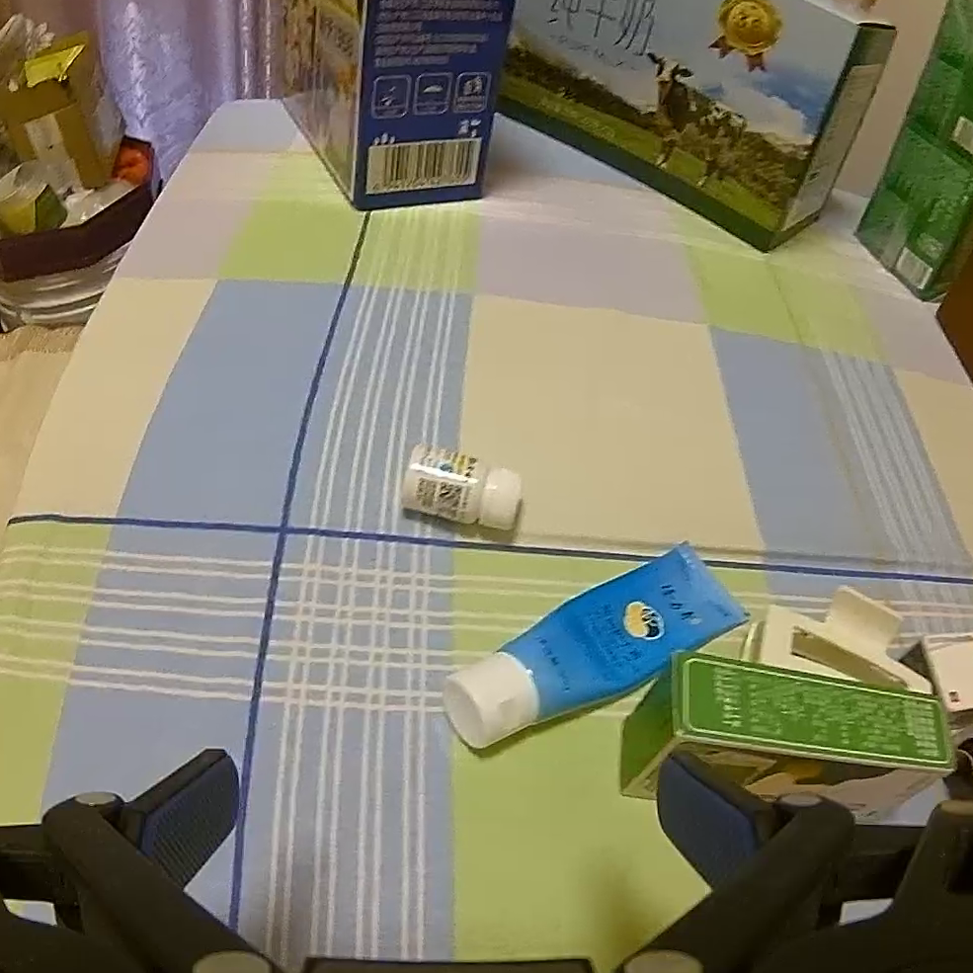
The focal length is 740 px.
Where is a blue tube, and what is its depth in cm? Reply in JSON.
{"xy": [588, 648], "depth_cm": 27.7}
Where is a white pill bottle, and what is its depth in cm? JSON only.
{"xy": [464, 490], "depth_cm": 29.7}
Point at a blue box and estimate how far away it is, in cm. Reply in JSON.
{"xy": [430, 75], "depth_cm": 36.5}
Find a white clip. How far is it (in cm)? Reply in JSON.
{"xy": [835, 638], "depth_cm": 27.7}
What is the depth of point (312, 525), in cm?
30.8
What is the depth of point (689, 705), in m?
0.221
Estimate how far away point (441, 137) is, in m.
0.407
